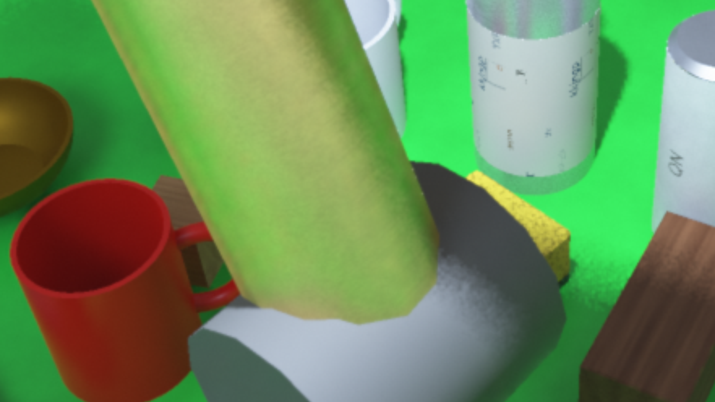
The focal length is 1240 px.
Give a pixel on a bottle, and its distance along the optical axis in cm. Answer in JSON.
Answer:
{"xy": [534, 47], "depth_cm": 62.2}

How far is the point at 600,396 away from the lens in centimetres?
56.9

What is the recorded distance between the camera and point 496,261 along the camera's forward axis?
393 mm

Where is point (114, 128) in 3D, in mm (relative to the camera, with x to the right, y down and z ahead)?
(-152, -45, 776)

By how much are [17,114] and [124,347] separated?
0.773 ft

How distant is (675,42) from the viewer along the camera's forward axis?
22.62 inches

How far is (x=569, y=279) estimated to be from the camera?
654mm

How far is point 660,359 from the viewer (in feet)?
1.837

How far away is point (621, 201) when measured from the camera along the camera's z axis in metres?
0.689

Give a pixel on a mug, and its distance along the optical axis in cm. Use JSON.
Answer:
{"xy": [127, 318], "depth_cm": 58.4}

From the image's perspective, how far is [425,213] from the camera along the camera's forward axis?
38.4 centimetres

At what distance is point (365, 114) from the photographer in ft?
1.161

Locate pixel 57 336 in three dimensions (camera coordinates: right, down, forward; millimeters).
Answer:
(-142, 64, 594)
